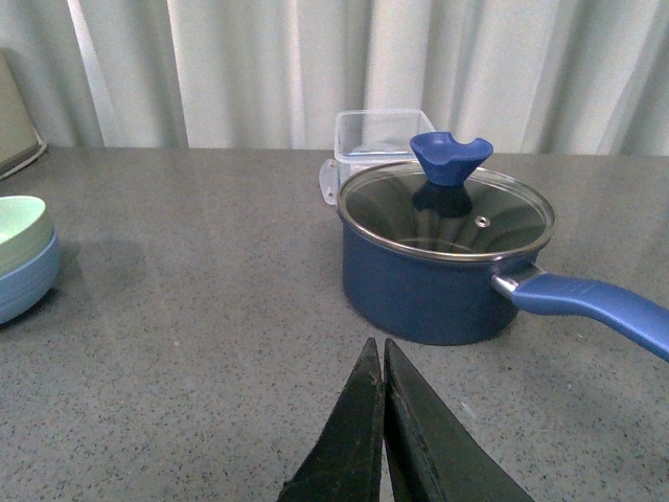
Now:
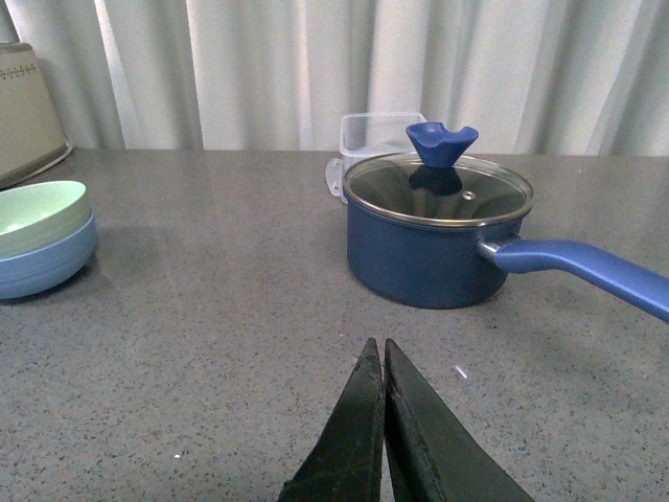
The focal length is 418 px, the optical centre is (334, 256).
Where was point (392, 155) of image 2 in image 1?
[393, 165]
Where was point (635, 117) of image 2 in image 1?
[648, 114]
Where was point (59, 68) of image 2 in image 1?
[27, 59]
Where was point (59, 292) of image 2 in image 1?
[17, 325]
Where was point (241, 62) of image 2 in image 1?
[228, 53]
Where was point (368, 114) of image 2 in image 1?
[365, 111]
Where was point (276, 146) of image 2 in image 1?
[266, 144]
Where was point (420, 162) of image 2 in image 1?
[424, 176]
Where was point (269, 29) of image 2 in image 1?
[257, 18]
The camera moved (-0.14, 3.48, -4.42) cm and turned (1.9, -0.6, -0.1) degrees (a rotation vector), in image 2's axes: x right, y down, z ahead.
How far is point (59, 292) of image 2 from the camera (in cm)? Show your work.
Same point in image 1: (17, 325)
Lens distortion: small
Without the rotation = (17, 325) rotated by (-1.9, 0.6, 0.1) degrees = (22, 338)
Parallax in y = 338 − 292 = 46 px
Pixels from centre = 338 − 256 = 82 px
Depth = (focal length × move down − pixels from centre × move ahead) ÷ parallax = (418 × 3.48 − 82 × (-4.42)) ÷ 46 = (1454.64 − (-362.44)) ÷ 46 = 1817.08 ÷ 46 = 39.5 cm
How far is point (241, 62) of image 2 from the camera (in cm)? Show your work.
Same point in image 1: (228, 53)
Lens distortion: small
Without the rotation = (228, 53) rotated by (-1.9, 0.6, 0.1) degrees = (235, 70)
Parallax in y = 70 − 62 = 8 px, too small to triangulate
Depth by eye ≈ 70.2 cm
